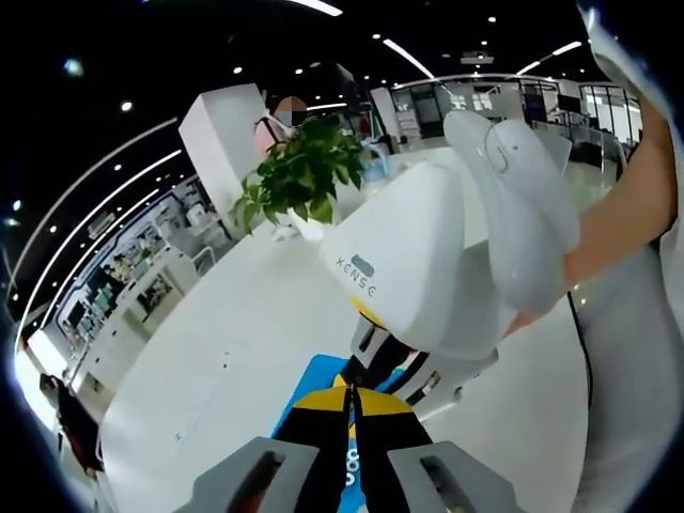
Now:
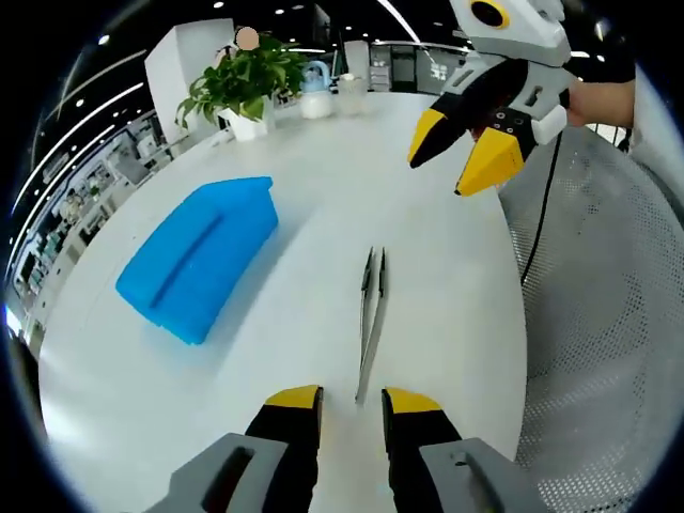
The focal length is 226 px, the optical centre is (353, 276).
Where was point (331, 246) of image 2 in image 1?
[454, 414]
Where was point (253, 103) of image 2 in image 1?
[321, 207]
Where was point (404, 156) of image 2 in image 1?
hidden
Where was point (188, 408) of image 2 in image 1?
out of view
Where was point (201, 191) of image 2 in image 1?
[318, 361]
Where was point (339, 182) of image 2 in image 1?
hidden
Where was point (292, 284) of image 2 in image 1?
hidden
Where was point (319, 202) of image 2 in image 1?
hidden
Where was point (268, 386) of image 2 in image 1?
out of view
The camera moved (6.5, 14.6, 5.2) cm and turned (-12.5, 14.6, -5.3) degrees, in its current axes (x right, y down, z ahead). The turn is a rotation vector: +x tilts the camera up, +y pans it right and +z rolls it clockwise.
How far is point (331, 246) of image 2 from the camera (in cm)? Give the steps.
Match in image 1: (454, 414)
Lens distortion: too large to triangulate
Depth ≈ 20.9 cm
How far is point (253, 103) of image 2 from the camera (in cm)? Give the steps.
Match in image 1: (321, 207)
Lens distortion: too large to triangulate
Depth ≈ 41.1 cm
